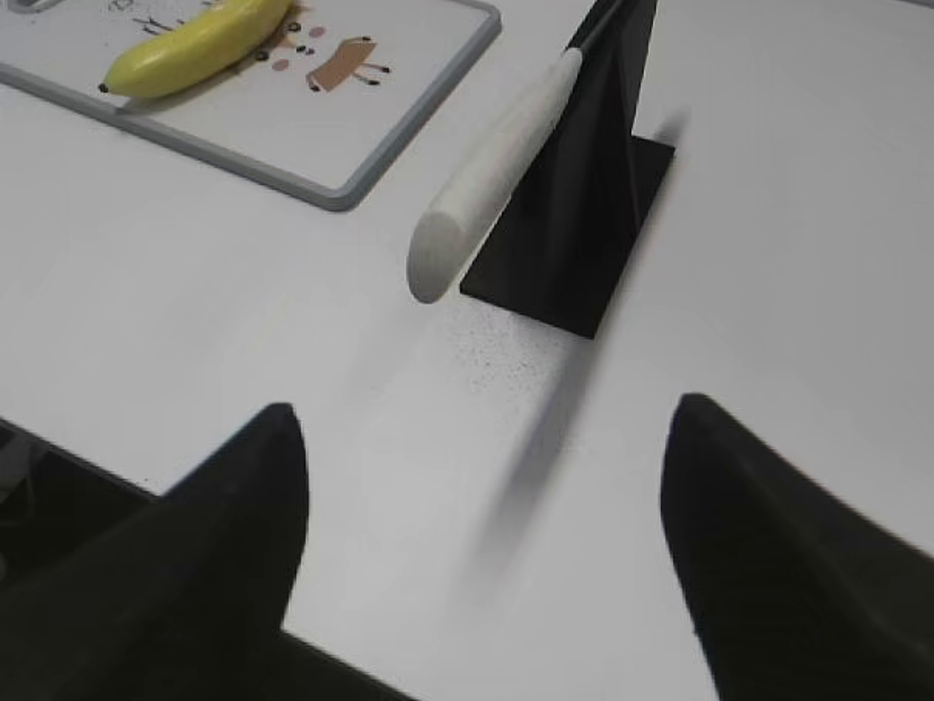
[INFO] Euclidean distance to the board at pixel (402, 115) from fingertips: 40 cm.
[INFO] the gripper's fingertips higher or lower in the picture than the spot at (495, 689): Higher.
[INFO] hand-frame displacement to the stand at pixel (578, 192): Right: 5 cm, down: 3 cm, forward: 26 cm.
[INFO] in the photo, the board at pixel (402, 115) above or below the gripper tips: Above.
